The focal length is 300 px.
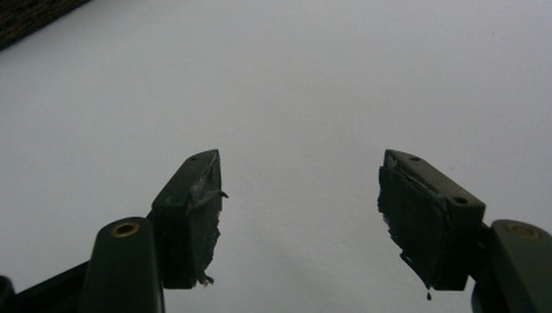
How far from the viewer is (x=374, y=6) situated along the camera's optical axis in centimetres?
29.0

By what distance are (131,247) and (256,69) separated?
0.214 m

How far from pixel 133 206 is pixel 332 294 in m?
0.138

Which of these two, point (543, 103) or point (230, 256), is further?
point (543, 103)

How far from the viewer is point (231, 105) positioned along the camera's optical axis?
236 mm

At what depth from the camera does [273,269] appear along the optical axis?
176mm

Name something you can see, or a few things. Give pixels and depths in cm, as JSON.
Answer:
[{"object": "white tabletop", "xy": [301, 78], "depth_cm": 24.7}]

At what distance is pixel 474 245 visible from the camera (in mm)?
69

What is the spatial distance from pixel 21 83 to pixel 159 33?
0.409 feet

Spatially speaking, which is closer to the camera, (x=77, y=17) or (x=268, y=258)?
(x=268, y=258)

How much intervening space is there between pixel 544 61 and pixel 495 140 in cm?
10.5

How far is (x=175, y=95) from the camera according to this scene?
0.243 metres

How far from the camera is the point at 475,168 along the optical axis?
203 millimetres

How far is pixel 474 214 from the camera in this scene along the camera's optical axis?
68 mm

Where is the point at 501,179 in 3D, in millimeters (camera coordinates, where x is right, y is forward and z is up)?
(151, 198, -15)

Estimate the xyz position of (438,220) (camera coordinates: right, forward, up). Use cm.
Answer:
(3.9, 7.1, -1.5)

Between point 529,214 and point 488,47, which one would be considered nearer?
point 529,214

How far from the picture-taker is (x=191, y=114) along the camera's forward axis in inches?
9.18
